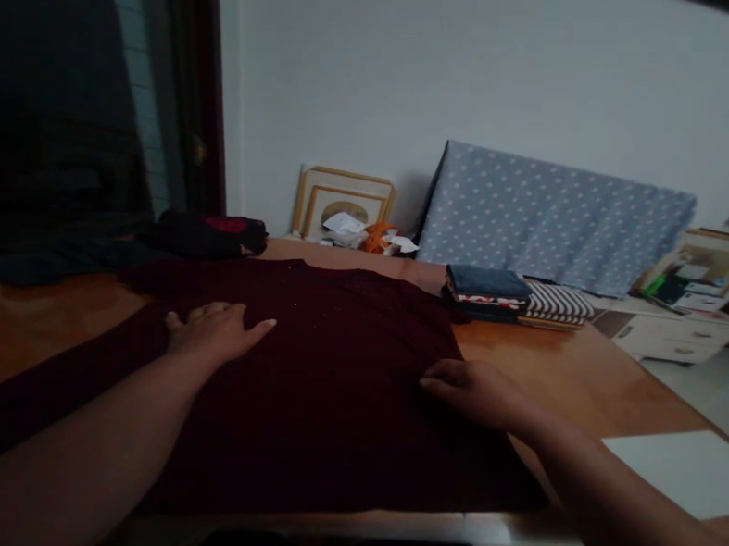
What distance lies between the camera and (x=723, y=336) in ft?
5.553

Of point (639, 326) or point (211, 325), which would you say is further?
point (639, 326)

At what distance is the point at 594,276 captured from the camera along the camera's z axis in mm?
1539

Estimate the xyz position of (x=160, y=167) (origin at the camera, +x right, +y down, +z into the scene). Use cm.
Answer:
(-83.9, -58.3, 135.0)

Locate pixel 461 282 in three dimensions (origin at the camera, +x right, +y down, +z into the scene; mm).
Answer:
(202, 25, 592)

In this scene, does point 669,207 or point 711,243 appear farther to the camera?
point 711,243

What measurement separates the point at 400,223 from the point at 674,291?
203.4 cm

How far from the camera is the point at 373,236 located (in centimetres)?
145.0

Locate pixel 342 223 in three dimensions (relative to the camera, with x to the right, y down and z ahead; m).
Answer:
(-0.105, -0.342, 1.556)

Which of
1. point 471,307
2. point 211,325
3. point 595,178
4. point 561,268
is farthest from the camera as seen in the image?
point 561,268

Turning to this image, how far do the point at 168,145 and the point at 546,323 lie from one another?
5.185 feet

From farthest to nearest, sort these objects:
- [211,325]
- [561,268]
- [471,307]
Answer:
1. [561,268]
2. [471,307]
3. [211,325]

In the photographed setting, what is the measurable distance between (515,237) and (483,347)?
3.730 feet

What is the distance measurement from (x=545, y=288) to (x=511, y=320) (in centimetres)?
12.7

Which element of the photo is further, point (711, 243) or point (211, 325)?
point (711, 243)

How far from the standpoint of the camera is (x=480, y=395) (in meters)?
0.295

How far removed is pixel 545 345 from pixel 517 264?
108.8cm

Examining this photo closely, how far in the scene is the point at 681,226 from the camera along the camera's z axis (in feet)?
4.370

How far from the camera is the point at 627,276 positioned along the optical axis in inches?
60.75

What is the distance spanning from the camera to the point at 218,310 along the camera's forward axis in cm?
46.6

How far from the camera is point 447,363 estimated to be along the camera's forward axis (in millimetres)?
356

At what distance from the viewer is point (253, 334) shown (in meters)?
0.437

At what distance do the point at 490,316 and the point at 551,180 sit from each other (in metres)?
1.124
